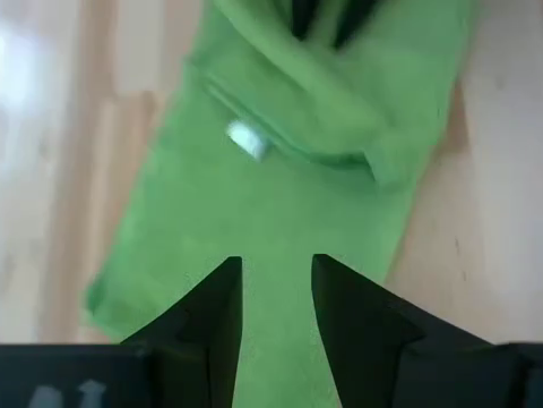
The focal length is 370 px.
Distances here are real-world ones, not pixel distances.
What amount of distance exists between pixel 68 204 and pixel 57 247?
3.0 centimetres

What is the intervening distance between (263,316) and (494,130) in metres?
0.137

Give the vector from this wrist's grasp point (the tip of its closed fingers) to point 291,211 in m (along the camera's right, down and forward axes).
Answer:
(0.009, -0.016, 0.081)

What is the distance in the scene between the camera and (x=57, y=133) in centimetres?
26.3

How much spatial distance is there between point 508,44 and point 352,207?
10.2cm

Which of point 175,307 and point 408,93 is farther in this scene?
point 408,93

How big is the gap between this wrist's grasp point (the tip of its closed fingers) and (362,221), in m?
0.082

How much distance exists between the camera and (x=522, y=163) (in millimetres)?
164

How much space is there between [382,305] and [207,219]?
145mm

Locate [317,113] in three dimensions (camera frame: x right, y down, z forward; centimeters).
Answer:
(2.3, -4.7, 19.4)

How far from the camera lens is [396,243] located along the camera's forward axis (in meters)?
0.172

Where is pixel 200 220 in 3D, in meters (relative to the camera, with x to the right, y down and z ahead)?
(-0.041, 0.009, 0.206)

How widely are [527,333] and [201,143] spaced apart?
0.590ft

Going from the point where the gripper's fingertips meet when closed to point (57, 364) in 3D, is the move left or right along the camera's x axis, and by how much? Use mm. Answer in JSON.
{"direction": "left", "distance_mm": 22}

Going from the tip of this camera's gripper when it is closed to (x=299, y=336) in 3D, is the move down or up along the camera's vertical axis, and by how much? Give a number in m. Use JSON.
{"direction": "down", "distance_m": 0.043}

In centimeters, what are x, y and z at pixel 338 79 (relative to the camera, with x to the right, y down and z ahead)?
(3.5, -6.5, 19.5)

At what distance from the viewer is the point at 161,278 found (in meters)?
0.206

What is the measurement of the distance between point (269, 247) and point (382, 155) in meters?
0.070

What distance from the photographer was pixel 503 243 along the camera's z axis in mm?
159

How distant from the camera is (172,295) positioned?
0.659ft

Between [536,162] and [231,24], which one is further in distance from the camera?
[231,24]

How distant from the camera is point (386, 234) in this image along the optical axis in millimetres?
174

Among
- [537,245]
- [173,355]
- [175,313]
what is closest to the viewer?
[173,355]

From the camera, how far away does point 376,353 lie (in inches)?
2.64

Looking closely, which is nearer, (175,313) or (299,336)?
(175,313)

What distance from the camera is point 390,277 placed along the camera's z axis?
169 millimetres

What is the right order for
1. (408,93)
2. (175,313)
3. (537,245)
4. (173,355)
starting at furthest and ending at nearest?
(408,93) > (537,245) > (175,313) > (173,355)
